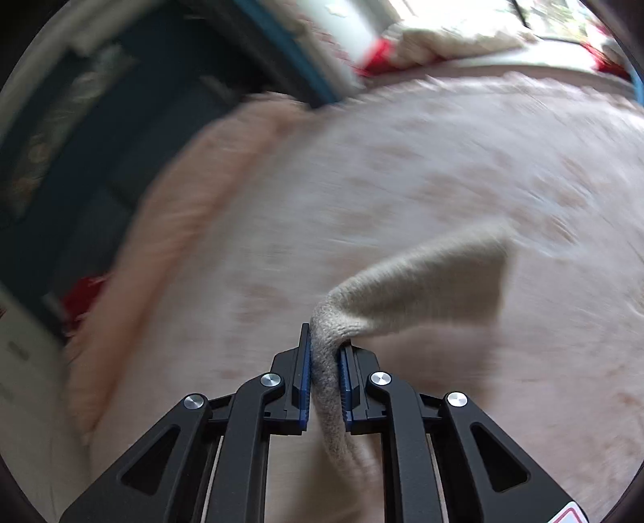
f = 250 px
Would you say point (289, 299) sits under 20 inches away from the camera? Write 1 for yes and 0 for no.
1
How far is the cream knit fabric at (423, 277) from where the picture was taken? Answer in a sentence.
By my estimate, the cream knit fabric at (423, 277) is 4.2 inches from the camera.
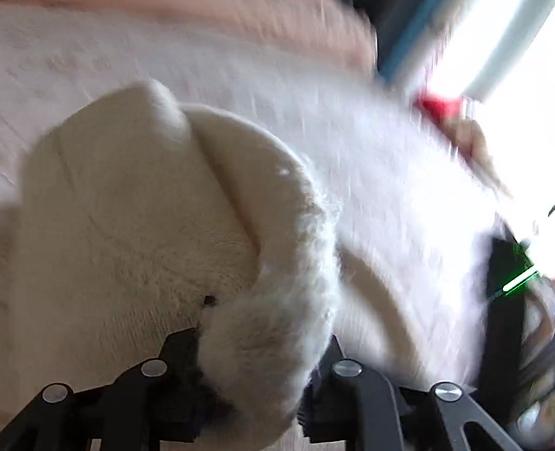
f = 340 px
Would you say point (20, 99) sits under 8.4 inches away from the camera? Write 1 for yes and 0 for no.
0
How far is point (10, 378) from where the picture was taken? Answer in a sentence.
By my estimate, point (10, 378) is 5.9 inches from the camera.
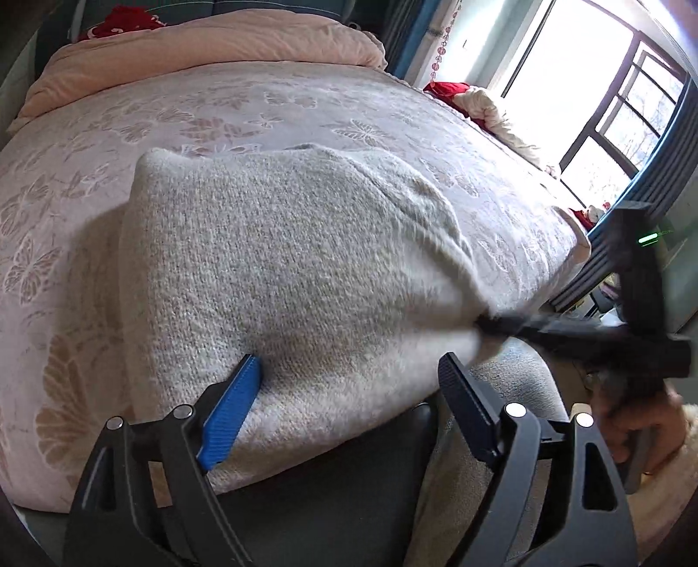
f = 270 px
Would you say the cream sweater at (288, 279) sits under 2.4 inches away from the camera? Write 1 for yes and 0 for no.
0
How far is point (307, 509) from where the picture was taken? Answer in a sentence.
By my estimate, point (307, 509) is 4.9 inches from the camera.
